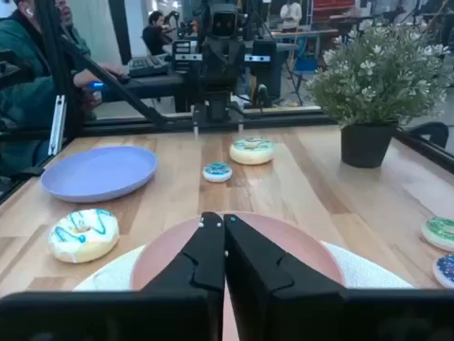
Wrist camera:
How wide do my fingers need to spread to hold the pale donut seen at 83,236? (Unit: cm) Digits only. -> 7.8
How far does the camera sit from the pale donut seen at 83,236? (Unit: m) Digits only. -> 0.349
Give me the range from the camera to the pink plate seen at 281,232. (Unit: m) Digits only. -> 0.346
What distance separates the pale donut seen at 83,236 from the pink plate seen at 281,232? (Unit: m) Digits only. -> 0.224
